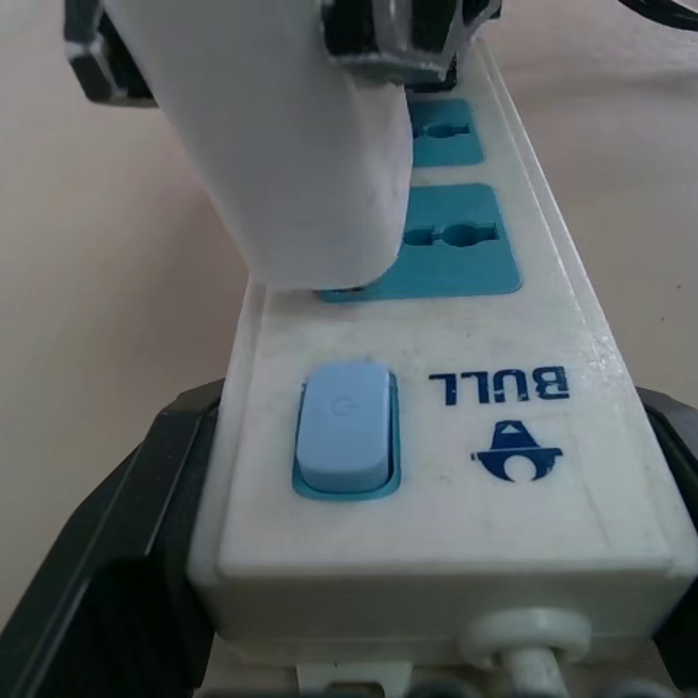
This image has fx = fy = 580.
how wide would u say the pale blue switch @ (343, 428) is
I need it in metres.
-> 0.011 m
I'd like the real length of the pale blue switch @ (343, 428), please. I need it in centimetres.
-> 1.7 cm
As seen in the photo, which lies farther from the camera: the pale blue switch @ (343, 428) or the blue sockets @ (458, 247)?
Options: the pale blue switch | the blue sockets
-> the blue sockets
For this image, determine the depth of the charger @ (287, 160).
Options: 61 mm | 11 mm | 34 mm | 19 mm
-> 61 mm
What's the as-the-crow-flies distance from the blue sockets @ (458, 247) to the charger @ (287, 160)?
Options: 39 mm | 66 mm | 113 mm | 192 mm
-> 39 mm
